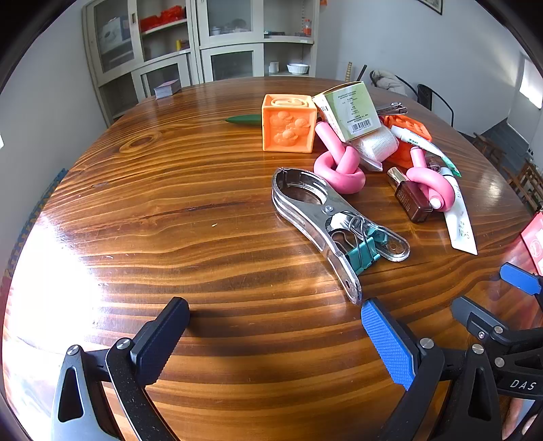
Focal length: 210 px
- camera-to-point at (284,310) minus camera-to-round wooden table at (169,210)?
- Roughly -4.7 centimeters.
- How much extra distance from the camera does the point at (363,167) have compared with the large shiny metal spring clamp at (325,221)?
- Roughly 6.8 centimeters.
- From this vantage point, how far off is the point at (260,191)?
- About 17.0 centimeters.
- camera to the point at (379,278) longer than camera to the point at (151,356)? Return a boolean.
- true
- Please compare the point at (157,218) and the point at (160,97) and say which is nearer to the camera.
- Going with the point at (157,218).
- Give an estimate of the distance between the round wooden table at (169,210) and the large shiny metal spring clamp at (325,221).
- Straight line: 12.4 centimeters.
